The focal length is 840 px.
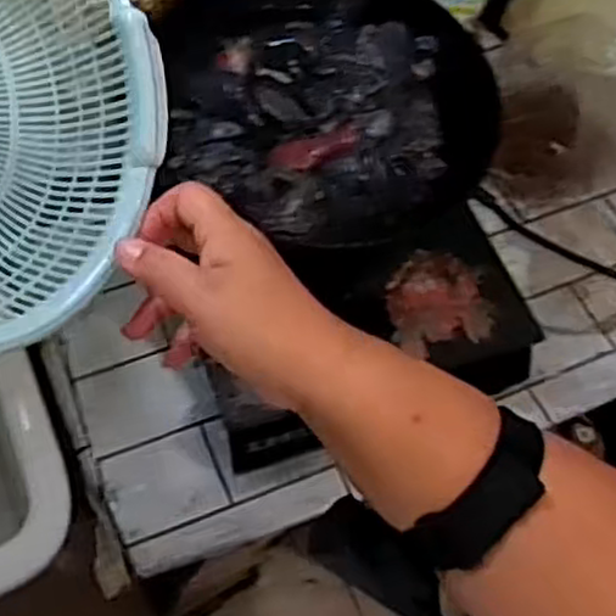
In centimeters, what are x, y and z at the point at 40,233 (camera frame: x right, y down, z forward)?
(-16.0, -4.4, 48.2)

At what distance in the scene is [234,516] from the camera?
0.724 meters

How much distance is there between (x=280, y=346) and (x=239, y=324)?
2.2 cm

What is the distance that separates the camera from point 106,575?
0.703 metres

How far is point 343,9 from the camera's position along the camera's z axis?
2.409 ft

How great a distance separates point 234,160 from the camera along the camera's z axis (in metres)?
0.657

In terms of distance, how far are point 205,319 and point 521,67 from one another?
1.975ft

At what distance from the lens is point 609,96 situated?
0.806 metres

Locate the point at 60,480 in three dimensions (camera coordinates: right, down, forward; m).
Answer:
(-0.189, 0.128, 0.639)

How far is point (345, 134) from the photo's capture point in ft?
2.248

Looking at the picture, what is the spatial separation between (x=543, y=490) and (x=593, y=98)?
1.748 feet

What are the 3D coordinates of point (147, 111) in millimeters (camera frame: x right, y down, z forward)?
(-88, -108, 444)

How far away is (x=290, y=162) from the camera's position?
0.685 meters

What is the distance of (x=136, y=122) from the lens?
44.7 cm

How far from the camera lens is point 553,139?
0.812m
